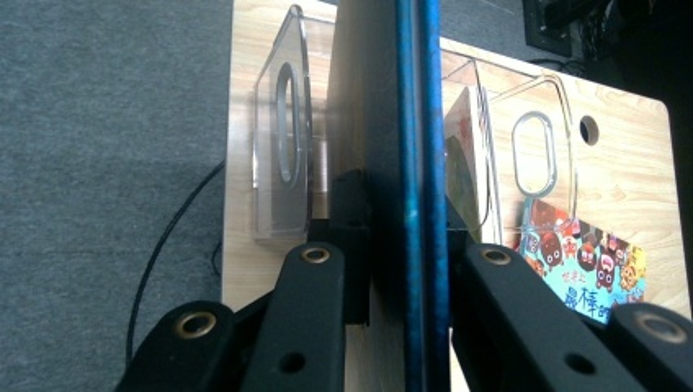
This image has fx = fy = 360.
Depth of pixel (80, 337) minus depth of pixel (476, 193), in centimeters?
49.0

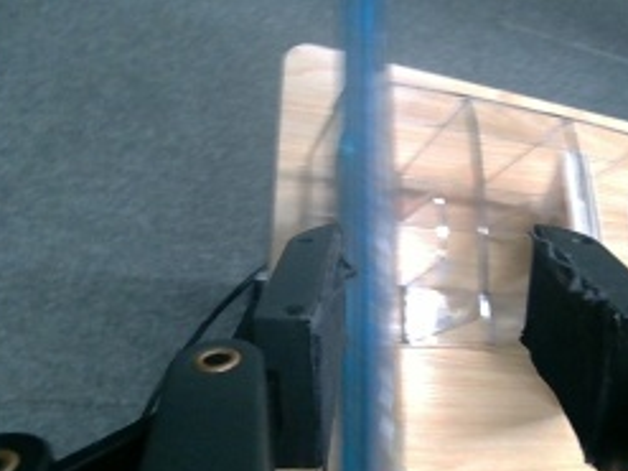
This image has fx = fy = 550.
Depth of pixel (92, 100) minus depth of pixel (316, 294), in centimeters?
102.5

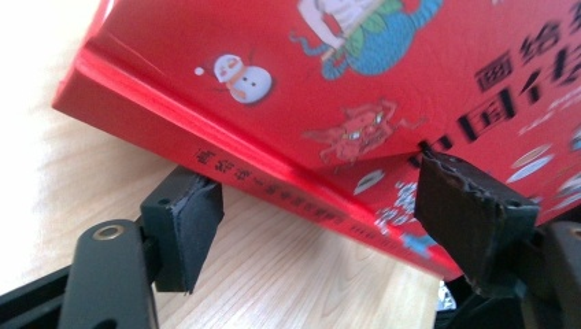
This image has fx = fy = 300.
Depth of pixel (428, 303) minus depth of pixel (266, 36), in centimeters?
26.9

